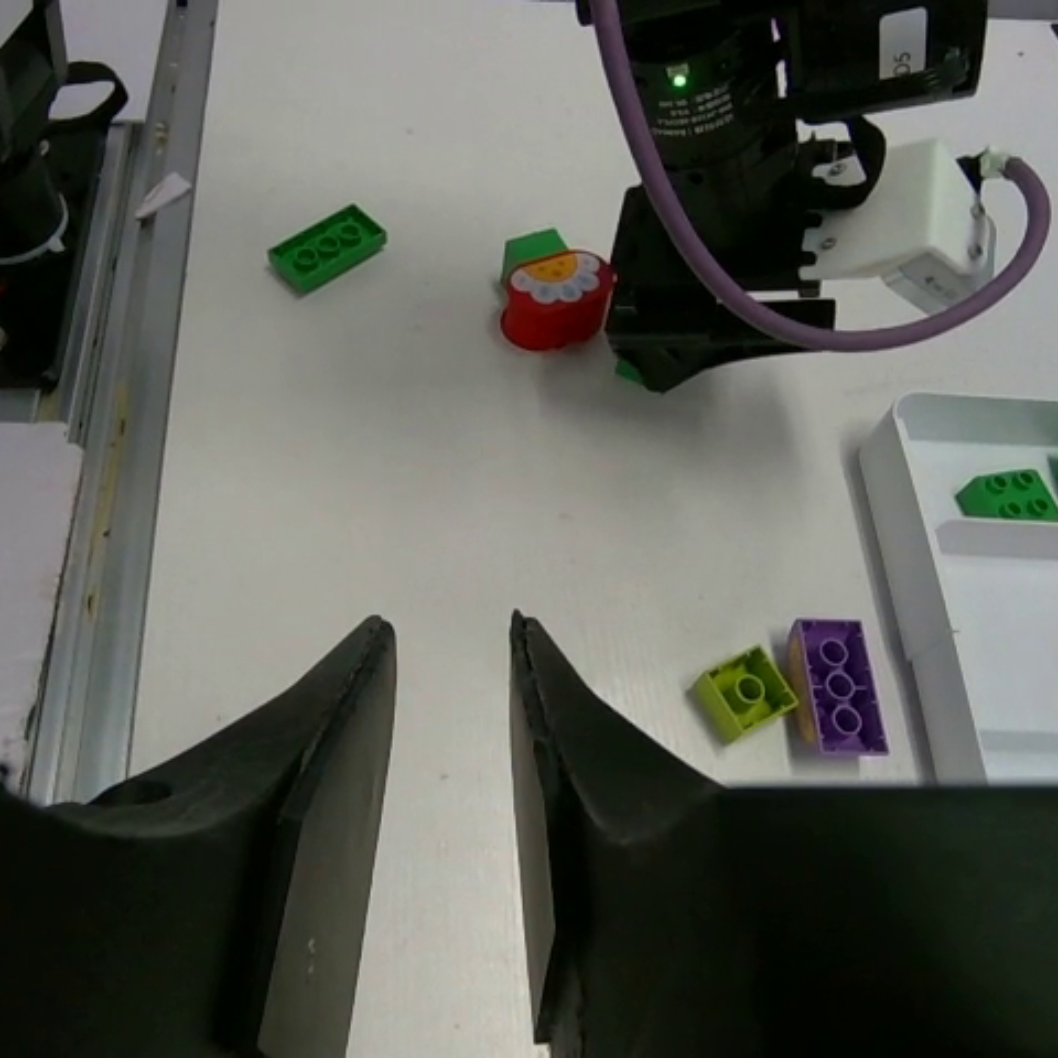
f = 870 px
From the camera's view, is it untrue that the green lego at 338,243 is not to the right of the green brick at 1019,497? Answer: no
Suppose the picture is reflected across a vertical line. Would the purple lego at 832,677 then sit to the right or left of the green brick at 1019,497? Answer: right
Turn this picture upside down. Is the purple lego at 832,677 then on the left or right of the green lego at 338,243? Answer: left
